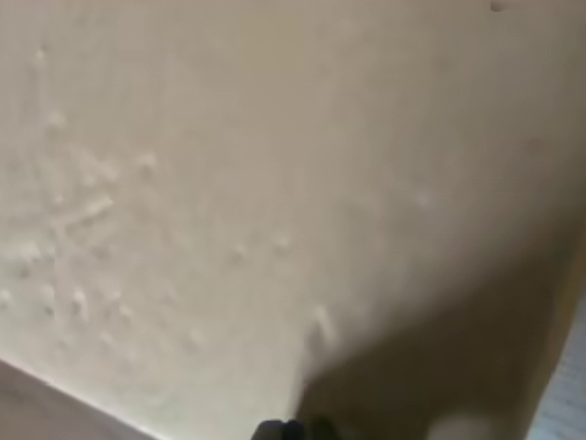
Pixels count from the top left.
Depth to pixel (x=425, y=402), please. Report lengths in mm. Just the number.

100

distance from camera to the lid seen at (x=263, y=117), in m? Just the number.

0.110

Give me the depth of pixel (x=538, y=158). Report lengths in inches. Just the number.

3.8

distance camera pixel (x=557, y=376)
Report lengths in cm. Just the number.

19.5

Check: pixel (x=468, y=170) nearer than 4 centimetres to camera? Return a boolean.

false

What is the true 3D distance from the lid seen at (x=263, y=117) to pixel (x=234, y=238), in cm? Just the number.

2.2

